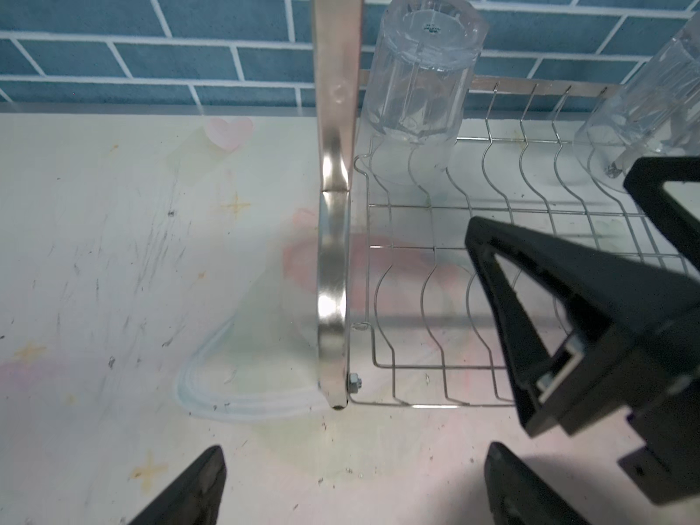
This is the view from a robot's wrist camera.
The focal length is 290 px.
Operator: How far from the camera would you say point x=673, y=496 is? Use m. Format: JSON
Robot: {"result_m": 0.074}
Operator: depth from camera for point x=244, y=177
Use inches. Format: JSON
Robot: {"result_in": 12.5}
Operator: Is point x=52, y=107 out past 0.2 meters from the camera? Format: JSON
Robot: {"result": true}
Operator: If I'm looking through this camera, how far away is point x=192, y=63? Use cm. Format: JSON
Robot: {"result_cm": 34.6}
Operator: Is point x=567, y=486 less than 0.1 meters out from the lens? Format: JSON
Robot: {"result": false}
